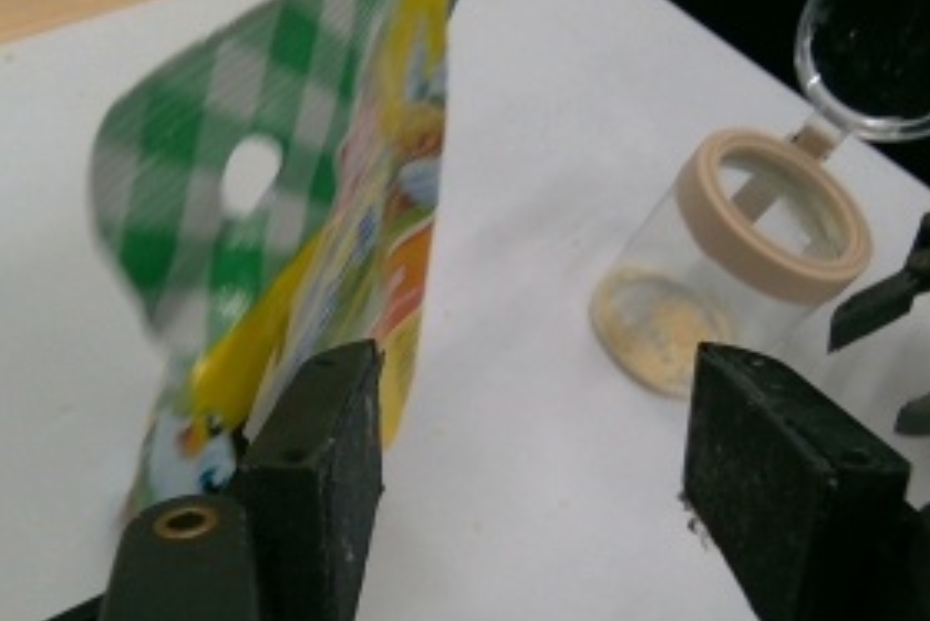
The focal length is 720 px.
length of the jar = 4.6 inches
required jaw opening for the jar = 2.9 inches
